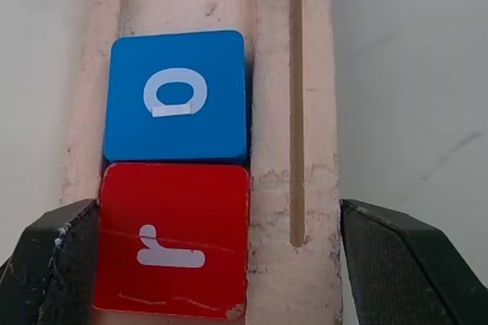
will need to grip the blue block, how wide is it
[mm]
Somewhere near 33 mm.

